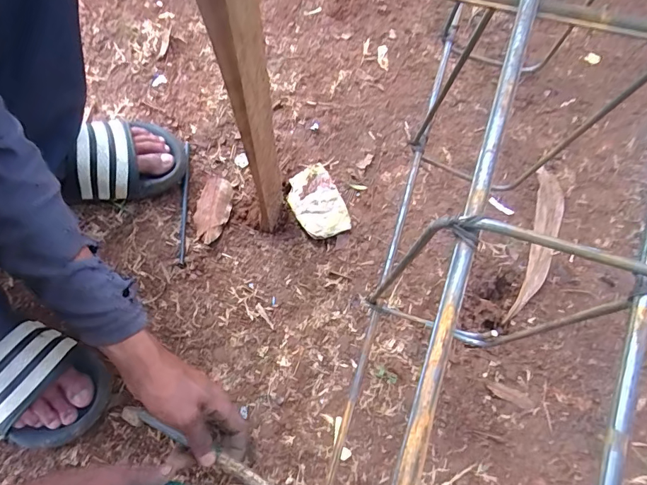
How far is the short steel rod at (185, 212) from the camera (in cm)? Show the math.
Endpoints: (187, 142), (181, 268)
Actual size ≈ 17.4 cm
Apparent size = √((187 − 181)² + (268 − 142)²) = 126 px
Focal length ≈ 410 px
Distance from the camera = focal length × actual size ÷ apparent size = 410 × 17.4 ÷ 126 = 56.6 cm
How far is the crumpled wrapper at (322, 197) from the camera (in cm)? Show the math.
Endpoints: (299, 172), (334, 237)
Actual size ≈ 10.0 cm
Apparent size = √((334 − 299)² + (237 − 172)²) = 74 px
Distance from the camera = focal length × actual size ÷ apparent size = 410 × 10.0 ÷ 74 = 55.4 cm
